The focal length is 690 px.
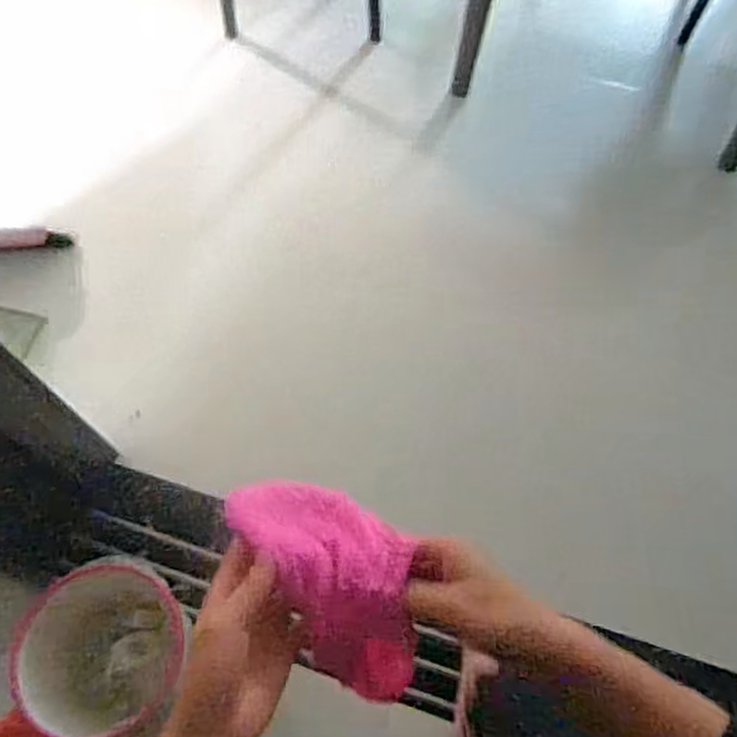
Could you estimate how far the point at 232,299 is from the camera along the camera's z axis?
1.997 metres

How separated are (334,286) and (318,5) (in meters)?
0.780

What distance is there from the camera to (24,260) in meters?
1.599

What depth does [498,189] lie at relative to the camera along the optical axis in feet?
5.885

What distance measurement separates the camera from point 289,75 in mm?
1945

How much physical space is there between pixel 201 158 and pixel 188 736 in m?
1.834

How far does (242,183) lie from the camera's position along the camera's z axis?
1974 millimetres

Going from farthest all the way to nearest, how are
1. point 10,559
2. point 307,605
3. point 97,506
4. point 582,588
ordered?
point 582,588 → point 97,506 → point 10,559 → point 307,605

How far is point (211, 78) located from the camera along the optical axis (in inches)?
77.82

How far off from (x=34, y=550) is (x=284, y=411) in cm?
93.6

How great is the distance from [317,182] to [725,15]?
3.938 ft

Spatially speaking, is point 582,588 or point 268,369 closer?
point 582,588

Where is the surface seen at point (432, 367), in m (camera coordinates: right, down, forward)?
(0.179, -0.004, 1.915)

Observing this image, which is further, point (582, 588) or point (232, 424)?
point (232, 424)

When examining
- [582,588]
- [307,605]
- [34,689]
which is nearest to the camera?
[307,605]

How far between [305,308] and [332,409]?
306 millimetres

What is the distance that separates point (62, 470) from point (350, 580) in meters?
0.929

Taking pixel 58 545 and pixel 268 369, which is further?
pixel 268 369

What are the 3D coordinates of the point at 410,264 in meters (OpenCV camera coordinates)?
(0.119, -0.294, 1.941)

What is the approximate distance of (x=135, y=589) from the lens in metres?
1.099

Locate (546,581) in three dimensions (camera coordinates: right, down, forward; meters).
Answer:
(0.468, 0.560, 1.806)

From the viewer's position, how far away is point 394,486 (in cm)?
197.3

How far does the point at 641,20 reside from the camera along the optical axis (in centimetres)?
209.1
